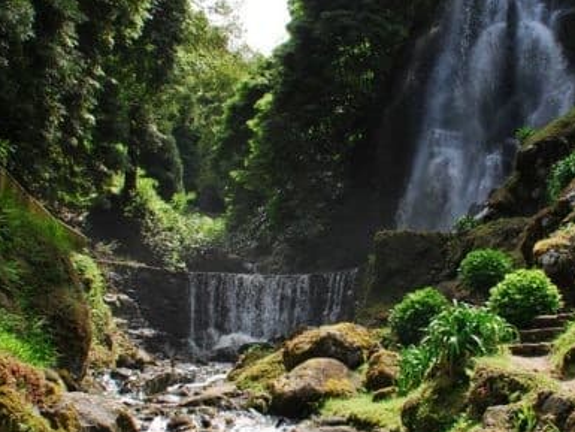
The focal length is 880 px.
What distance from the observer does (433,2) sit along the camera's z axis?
3807 cm

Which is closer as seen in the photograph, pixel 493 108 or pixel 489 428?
pixel 489 428

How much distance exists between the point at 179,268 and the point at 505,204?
20.2 m

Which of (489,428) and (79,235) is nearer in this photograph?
(489,428)

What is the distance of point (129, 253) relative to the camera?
40084 mm

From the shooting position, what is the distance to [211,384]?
1954cm

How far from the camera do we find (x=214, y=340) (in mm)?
30847

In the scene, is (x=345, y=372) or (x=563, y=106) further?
(x=563, y=106)

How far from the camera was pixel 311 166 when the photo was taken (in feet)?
125

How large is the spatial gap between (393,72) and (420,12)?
285cm

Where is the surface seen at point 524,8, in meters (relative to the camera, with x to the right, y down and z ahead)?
(9.02, -7.88, 33.02)

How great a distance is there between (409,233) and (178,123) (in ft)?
119

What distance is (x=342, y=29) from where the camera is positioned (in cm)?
3518

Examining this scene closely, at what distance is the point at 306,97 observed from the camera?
36.6m

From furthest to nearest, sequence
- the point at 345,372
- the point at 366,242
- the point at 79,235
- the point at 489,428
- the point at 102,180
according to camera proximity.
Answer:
the point at 366,242 > the point at 102,180 > the point at 79,235 > the point at 345,372 > the point at 489,428

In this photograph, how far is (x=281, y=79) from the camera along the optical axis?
3651 centimetres

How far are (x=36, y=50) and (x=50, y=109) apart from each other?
143cm

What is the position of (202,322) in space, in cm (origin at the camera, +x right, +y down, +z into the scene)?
(-301, 377, 3126)

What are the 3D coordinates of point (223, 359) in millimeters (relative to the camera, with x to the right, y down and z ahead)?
(-2063, 4633, 28362)

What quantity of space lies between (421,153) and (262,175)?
7.33m

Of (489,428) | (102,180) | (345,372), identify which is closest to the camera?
(489,428)

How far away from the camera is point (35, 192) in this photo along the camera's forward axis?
896 inches

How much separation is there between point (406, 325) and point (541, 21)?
18483 mm
